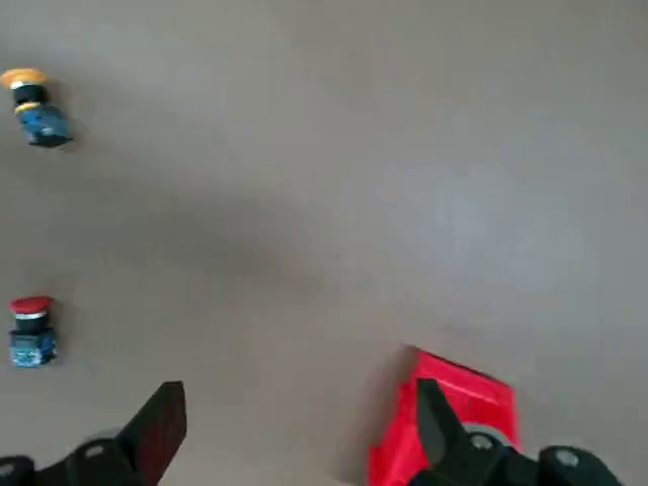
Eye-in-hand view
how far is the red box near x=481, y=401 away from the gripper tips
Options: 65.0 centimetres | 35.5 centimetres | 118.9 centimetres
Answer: 35.5 centimetres
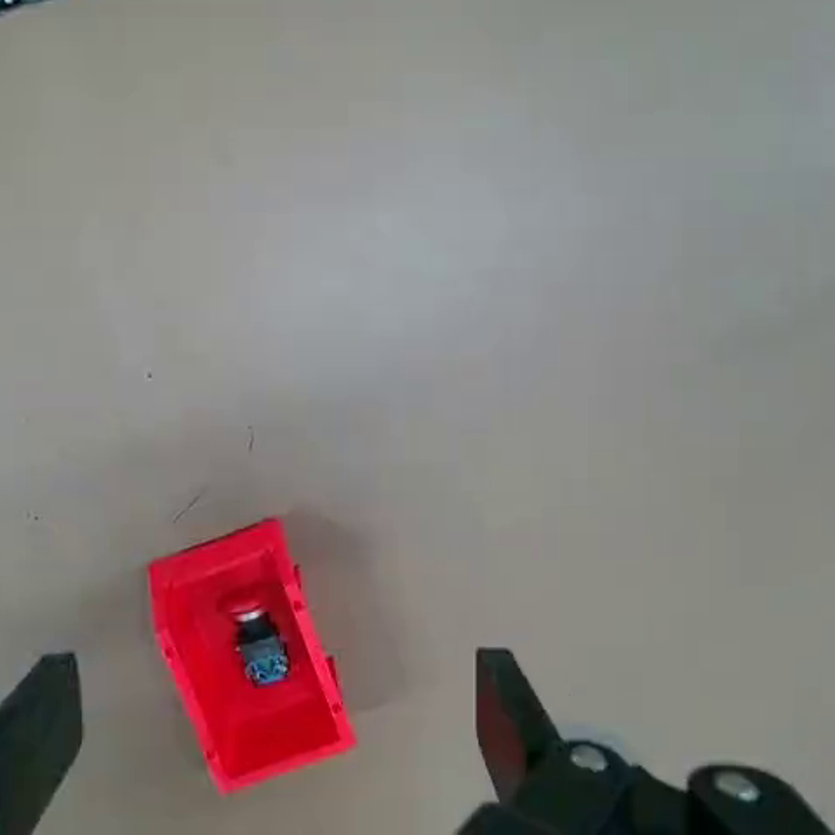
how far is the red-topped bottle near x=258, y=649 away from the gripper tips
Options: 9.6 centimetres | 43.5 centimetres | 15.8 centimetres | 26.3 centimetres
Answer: 43.5 centimetres
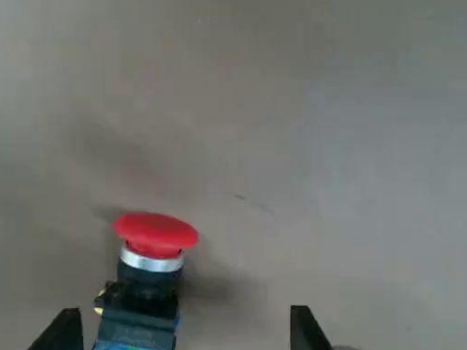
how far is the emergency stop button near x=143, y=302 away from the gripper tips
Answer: 2.1 centimetres
